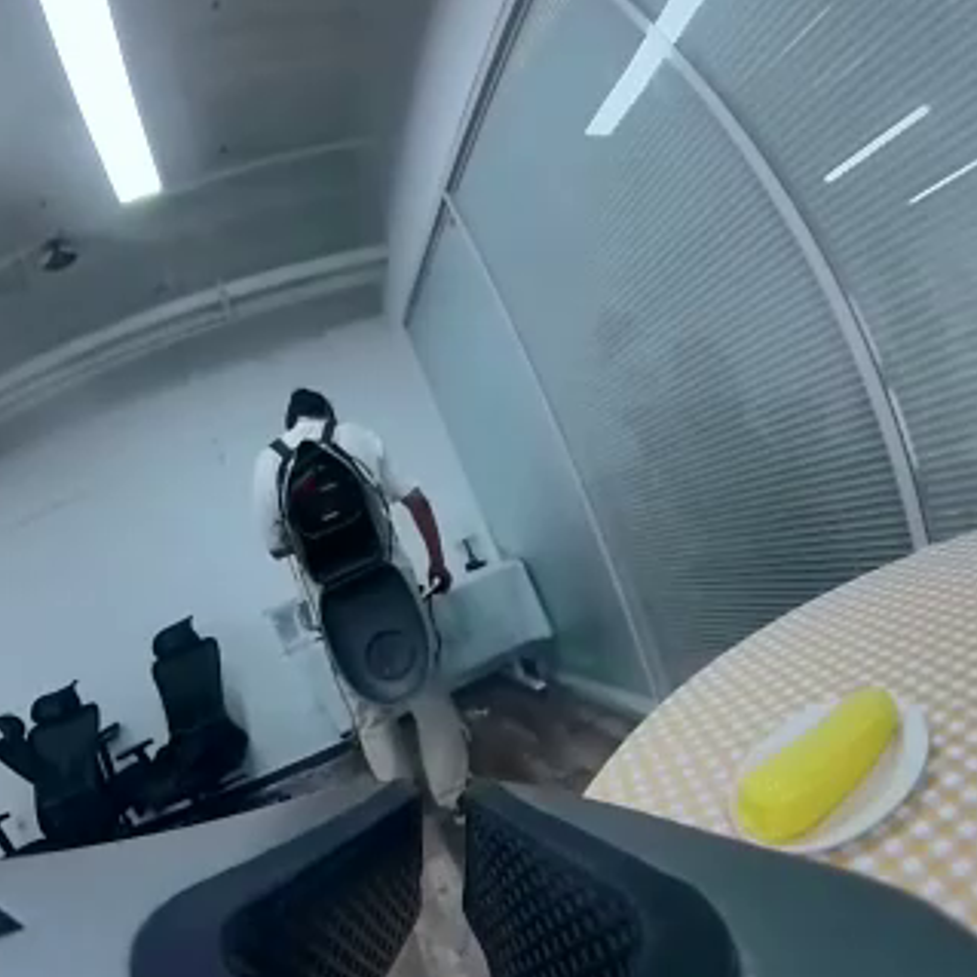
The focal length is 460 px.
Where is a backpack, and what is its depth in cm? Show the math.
Pixel: (338, 537)
Endpoints: (301, 443), (353, 573)
Size in pixels = sqrt((353 - 301)^2 + (573 - 443)^2) = 140 px
Real size: about 44.9 cm
Distance = focal length * real size / size in pixels = 460 * 44.9 / 140 = 147.5 cm
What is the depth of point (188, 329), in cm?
231.1
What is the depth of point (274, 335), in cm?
278.8
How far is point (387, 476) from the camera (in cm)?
164.0
